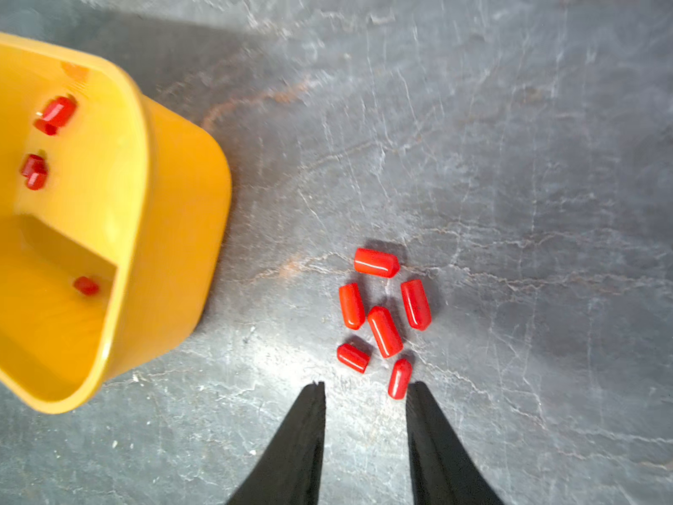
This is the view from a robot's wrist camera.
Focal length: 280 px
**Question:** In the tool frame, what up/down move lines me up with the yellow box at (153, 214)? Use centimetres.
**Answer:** 4.2 up

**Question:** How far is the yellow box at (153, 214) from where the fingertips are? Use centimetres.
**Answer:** 11.9

